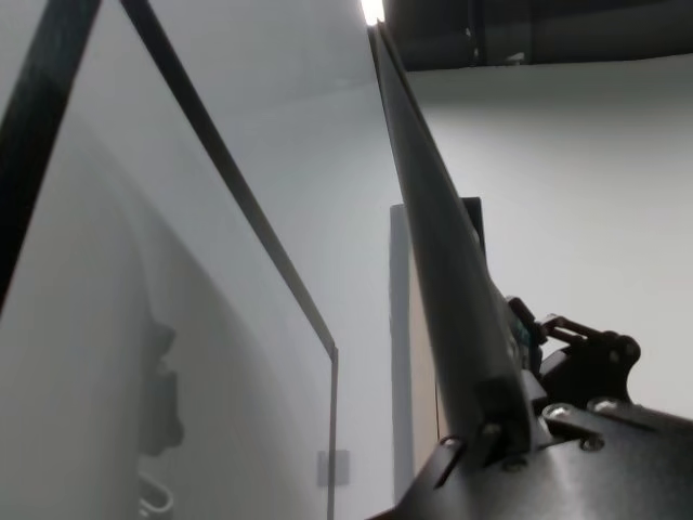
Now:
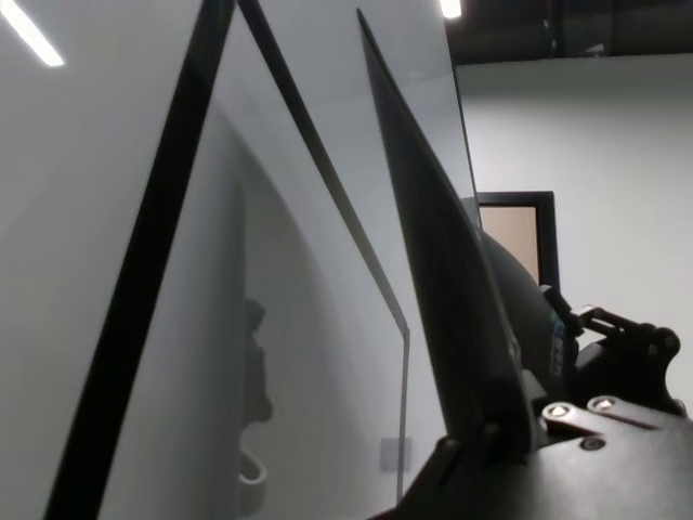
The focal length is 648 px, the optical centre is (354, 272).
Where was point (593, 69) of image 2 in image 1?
[515, 78]
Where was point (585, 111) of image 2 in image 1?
[507, 118]
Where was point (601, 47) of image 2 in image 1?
[521, 55]
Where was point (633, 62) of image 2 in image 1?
[552, 70]
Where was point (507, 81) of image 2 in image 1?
[432, 89]
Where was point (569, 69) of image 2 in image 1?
[491, 77]
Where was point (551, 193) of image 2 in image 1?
[478, 199]
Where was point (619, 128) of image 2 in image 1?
[541, 135]
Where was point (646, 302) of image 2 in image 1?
[571, 303]
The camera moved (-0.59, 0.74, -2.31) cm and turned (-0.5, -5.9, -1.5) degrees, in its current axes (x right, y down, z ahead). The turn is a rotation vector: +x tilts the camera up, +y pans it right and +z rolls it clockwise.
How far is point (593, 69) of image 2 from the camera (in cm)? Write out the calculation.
Match in image 1: (515, 78)
Lens distortion: small
With the camera's turn undone = (515, 78) rotated by (0.5, 5.9, 1.5) degrees = (594, 71)
Disparity in y = 71 - 69 = 2 px, too small to triangulate
Depth ≈ 214.4 cm
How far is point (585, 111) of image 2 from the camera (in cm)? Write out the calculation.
Match in image 1: (507, 118)
Lens distortion: small
With the camera's turn undone = (507, 118) rotated by (0.5, 5.9, 1.5) degrees = (584, 112)
Disparity in x = 584 - 585 = -1 px, too small to triangulate
Depth ≈ 207.7 cm
